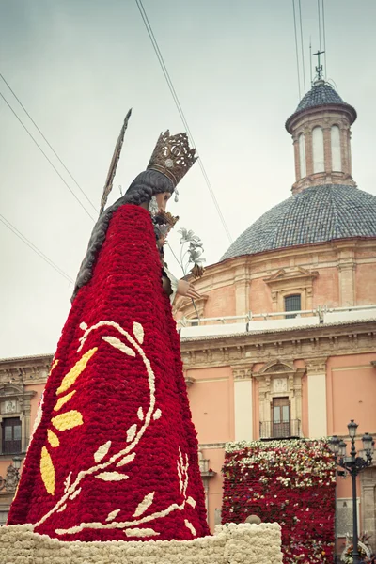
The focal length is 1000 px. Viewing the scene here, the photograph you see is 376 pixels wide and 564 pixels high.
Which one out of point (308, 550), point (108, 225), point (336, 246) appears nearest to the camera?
point (108, 225)

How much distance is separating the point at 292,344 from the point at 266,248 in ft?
16.5

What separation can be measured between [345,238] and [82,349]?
22.6 m

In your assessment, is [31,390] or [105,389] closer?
[105,389]

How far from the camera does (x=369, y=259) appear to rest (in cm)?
2808

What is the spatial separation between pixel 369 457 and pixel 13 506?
11.6m

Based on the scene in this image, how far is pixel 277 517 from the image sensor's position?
22.2 meters

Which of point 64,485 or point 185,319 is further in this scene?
point 185,319

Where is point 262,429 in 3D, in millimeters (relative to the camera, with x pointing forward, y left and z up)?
(25219, -1881, -3702)

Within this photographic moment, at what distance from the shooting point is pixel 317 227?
1174 inches

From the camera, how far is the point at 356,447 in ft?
76.7

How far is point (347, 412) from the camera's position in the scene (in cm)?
2436

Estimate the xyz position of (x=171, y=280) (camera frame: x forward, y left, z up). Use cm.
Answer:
(652, 11, 1)

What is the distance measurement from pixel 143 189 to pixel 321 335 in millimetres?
18773

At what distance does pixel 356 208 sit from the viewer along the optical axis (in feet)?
100

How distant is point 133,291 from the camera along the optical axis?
6117 millimetres

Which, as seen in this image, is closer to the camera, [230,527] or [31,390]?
[230,527]

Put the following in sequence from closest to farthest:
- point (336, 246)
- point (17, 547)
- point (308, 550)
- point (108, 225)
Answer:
point (17, 547)
point (108, 225)
point (308, 550)
point (336, 246)

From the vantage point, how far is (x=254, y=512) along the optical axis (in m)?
22.8

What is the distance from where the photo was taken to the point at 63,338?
6199 millimetres

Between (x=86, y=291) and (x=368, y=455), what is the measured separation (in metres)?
11.0

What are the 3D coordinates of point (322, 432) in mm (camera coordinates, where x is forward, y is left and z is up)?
(24406, -3285, -3675)

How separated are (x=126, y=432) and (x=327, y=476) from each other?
17849 millimetres
